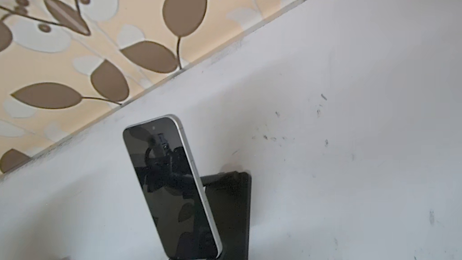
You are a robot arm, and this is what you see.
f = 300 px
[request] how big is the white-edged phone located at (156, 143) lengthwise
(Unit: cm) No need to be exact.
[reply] 14 cm.
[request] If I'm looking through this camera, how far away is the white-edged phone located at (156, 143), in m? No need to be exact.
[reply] 0.30 m.
